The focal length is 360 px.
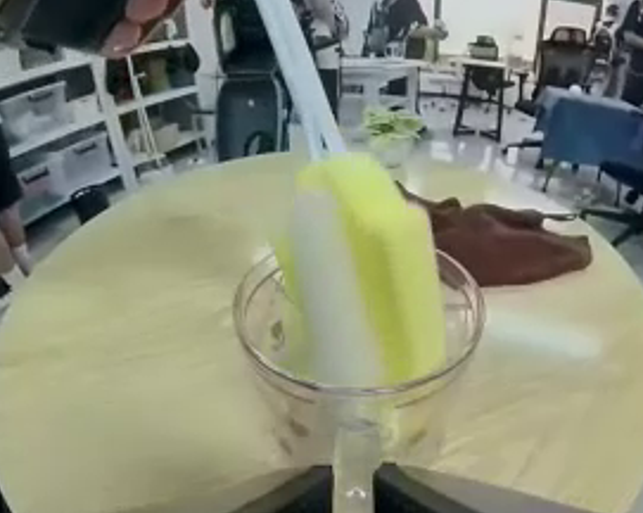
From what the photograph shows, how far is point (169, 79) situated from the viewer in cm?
293.9

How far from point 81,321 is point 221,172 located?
0.31 meters

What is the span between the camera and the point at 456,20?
4498 mm

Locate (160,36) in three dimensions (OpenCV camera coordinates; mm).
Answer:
(-1386, -1860, 2754)

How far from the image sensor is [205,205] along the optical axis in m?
0.42

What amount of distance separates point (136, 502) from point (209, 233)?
258mm

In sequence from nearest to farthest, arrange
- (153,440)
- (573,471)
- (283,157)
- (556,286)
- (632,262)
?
(573,471) → (153,440) → (556,286) → (283,157) → (632,262)

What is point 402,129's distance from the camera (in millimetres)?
455

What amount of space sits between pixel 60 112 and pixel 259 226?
8.545ft

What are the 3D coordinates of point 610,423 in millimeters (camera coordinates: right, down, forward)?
(160, 92, 150)

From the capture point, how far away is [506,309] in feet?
0.77

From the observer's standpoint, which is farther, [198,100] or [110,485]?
[198,100]

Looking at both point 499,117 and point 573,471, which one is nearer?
point 573,471

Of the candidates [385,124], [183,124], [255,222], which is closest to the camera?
[255,222]

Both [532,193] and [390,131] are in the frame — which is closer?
[532,193]

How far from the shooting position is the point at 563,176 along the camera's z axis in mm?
2318

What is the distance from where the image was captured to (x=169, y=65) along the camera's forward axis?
2896 millimetres

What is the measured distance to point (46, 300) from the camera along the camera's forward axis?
28.5cm

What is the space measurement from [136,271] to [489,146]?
3375mm

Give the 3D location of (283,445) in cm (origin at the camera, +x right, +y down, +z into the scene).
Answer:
(-2.0, 9.2, 16.4)

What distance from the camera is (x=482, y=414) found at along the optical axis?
0.17 m

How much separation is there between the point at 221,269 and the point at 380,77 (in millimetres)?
1369

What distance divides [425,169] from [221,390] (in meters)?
0.40
